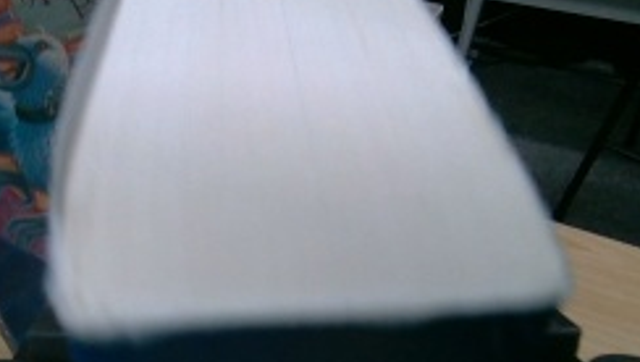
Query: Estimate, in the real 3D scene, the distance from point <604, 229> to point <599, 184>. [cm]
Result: 18.0 cm
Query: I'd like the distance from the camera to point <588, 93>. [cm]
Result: 196.2 cm
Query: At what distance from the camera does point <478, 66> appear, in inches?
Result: 80.9 in
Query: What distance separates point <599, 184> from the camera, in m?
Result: 1.579 m
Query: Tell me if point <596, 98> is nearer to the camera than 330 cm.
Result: yes
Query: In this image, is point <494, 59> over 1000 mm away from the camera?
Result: yes
